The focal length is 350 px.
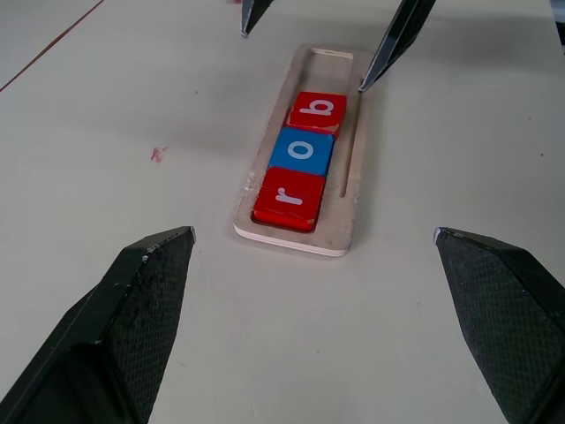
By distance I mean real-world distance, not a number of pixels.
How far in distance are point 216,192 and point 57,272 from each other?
0.269 ft

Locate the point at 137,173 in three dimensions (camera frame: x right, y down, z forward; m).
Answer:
(-0.079, -0.022, 0.189)

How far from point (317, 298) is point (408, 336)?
0.135 feet

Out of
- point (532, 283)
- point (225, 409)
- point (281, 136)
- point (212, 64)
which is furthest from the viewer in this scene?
point (212, 64)

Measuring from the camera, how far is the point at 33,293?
0.498 feet

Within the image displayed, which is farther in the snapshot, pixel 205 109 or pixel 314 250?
pixel 205 109

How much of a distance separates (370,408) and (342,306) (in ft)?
0.134

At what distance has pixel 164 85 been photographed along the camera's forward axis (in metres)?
0.229

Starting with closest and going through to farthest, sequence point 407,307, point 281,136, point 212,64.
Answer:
point 407,307
point 281,136
point 212,64

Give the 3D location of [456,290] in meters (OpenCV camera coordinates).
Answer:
(0.045, 0.020, 0.090)

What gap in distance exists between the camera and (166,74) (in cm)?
23.4

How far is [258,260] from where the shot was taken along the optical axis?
16.4cm

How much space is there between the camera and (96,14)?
10.88 inches

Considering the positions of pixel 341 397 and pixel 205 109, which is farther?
pixel 205 109

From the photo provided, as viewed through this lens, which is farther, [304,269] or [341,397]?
[304,269]

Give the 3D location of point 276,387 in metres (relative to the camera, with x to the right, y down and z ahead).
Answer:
(-0.002, 0.067, 0.135)

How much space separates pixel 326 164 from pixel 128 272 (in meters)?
0.135

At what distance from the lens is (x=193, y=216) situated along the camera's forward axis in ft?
0.572

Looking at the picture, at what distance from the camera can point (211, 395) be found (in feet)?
0.426

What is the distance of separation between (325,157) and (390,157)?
0.134 feet

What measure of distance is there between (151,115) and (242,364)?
0.512 feet

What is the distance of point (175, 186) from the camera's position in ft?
0.605

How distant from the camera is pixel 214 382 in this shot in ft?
0.435
